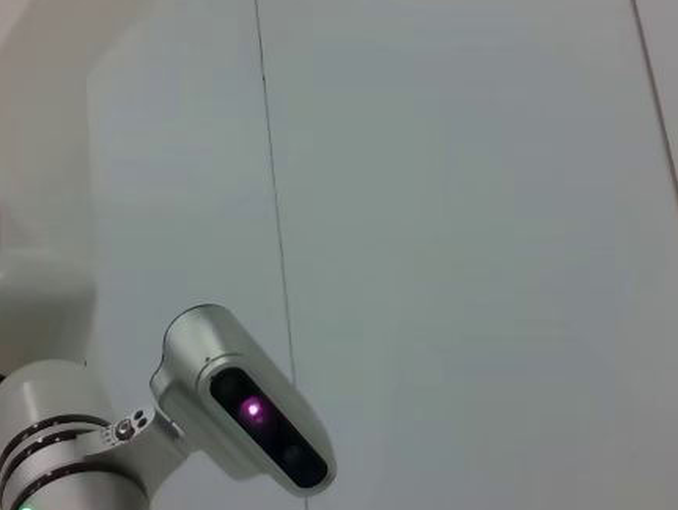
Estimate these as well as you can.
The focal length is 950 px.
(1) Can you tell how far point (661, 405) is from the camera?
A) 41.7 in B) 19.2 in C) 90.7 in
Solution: B) 19.2 in
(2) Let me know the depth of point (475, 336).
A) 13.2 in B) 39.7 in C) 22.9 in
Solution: C) 22.9 in
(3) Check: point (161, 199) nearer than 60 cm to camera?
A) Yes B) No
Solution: B) No
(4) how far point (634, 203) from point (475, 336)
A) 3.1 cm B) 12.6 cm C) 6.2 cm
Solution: B) 12.6 cm
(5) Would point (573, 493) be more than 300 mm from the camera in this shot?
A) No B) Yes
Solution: B) Yes
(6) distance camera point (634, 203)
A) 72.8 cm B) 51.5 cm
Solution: B) 51.5 cm
